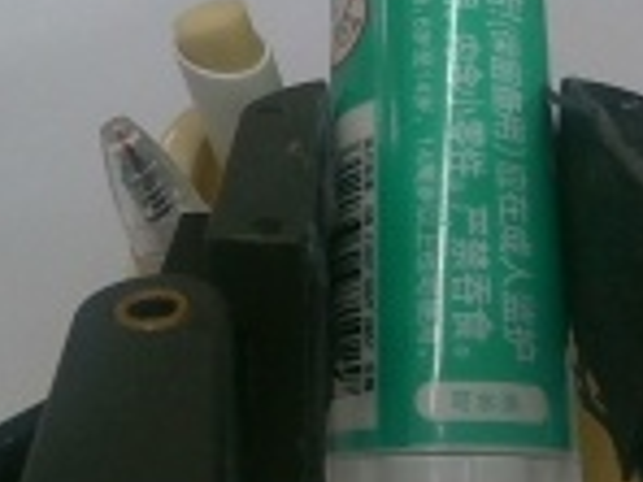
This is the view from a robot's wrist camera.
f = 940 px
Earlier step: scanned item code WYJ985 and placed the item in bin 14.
**What's the z-distance of the green printed label at column 449, row 197 from the camera (centimeters)? No need to be exact.**
roughly 9cm

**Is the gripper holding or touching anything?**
It appears to be holding a green tube with white printing between its dark fingers.

**I want to know how far the green printed label at column 449, row 197 is from the surface at column 358, row 275. Use centimeters. No need to be exact.**
roughly 1cm

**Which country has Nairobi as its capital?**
Kenya

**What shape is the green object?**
A cylinder

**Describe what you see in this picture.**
A close-up shows a green tube with white Chinese text and a barcode between dark gripper parts, with a clear-tipped pen and a pale tube-shaped item behind them against a plain light background.

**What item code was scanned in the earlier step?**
WYJ985

